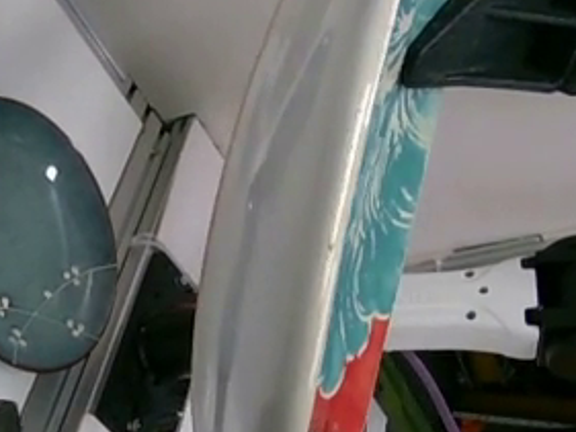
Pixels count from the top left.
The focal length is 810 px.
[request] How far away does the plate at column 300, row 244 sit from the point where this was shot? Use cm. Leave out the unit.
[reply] 10.8
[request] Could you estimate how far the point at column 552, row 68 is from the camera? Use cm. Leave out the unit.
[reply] 31.3
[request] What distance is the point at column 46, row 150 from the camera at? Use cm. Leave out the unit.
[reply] 64.3
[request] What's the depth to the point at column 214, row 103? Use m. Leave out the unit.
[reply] 0.906
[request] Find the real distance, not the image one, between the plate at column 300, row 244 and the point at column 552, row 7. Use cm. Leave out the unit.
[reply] 22.6
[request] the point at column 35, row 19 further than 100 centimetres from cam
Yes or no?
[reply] no
